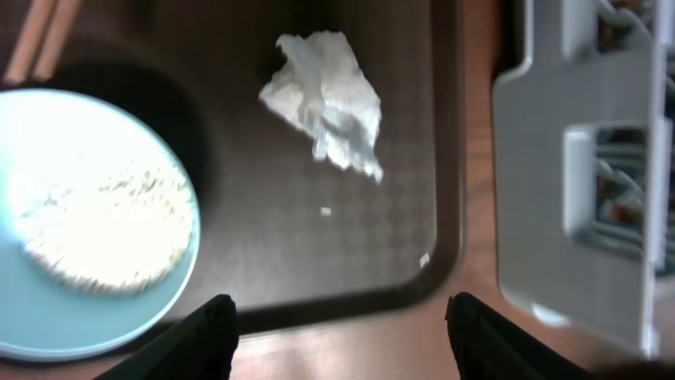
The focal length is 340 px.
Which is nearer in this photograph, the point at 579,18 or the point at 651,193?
the point at 651,193

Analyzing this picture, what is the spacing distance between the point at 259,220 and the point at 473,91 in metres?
0.164

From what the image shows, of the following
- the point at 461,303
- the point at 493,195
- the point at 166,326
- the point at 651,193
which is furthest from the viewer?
the point at 493,195

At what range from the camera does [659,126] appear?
142mm

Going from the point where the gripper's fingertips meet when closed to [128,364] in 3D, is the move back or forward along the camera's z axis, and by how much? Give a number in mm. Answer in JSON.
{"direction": "back", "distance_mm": 37}

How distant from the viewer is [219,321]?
8.4cm

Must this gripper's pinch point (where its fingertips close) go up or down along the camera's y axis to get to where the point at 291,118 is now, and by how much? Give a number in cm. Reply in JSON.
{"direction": "up", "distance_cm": 7.4}

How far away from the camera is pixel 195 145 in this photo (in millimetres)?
199

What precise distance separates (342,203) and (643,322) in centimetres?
16.3

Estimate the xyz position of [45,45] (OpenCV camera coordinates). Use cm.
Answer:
(-15.5, -7.6, 17.8)

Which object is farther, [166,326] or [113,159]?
[166,326]

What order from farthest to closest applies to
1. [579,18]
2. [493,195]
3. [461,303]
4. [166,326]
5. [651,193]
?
[493,195] → [166,326] → [579,18] → [651,193] → [461,303]

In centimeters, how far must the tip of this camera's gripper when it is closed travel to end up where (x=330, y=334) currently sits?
15.6

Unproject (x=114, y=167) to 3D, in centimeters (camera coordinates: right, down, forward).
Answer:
(-12.1, -1.3, 18.3)

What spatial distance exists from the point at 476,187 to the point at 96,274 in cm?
24.1

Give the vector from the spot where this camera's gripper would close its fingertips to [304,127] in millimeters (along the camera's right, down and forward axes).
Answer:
(-19, -69, 97)

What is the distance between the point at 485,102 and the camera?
23.3 cm

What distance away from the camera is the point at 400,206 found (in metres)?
0.229

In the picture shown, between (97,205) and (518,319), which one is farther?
(518,319)

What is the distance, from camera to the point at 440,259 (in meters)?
0.237

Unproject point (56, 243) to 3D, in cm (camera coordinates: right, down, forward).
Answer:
(-15.3, 2.8, 18.3)

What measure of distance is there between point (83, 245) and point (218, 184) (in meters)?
0.077

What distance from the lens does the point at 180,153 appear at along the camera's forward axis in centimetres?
19.8

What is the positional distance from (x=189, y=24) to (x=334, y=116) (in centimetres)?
9.6

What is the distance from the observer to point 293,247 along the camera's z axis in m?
0.219

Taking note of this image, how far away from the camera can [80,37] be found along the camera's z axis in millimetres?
181

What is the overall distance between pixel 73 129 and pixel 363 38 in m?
0.168
